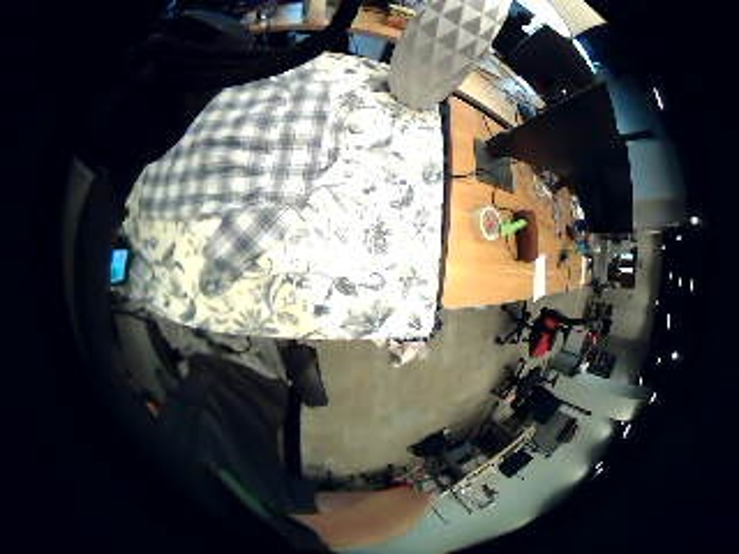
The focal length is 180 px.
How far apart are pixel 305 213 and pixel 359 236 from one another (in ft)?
0.385

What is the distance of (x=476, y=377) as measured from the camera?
1.535 meters

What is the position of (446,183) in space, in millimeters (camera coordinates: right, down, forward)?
(205, -193, 456)

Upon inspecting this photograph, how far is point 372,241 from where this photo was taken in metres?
0.378

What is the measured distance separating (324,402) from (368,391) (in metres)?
0.895

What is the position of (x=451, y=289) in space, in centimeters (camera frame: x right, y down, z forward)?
(22.3, 10.7, 47.8)

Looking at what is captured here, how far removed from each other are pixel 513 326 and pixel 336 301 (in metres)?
2.287

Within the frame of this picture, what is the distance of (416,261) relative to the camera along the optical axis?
1.360 feet

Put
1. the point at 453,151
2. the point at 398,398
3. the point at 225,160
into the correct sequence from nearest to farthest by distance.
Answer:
the point at 225,160
the point at 453,151
the point at 398,398

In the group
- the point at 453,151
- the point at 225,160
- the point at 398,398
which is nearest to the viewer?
the point at 225,160

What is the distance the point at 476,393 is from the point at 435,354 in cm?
110.0

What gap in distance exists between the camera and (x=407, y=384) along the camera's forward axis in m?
1.294

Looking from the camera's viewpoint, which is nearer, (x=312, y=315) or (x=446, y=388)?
(x=312, y=315)

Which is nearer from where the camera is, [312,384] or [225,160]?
[225,160]

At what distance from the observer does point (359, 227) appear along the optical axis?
1.204 feet

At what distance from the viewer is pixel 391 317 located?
0.409 m

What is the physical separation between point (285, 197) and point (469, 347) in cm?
191.0

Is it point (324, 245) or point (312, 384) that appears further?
point (312, 384)

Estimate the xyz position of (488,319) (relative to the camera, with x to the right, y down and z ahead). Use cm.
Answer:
(116.0, 67.9, 153.0)

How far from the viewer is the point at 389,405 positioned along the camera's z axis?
1245mm

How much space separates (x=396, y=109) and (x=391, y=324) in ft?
1.728

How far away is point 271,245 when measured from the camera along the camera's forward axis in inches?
12.64

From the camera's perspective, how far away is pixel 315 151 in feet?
1.074
